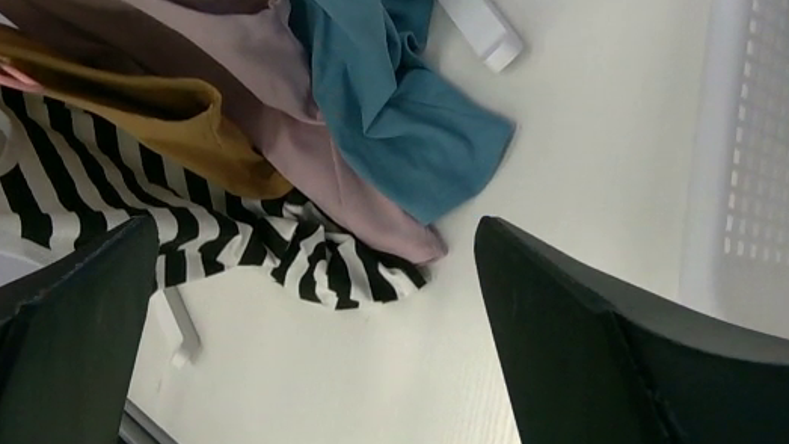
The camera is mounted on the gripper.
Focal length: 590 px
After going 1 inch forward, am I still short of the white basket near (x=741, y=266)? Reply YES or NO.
YES
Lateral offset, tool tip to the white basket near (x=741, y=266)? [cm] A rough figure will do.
Right: 20 centimetres
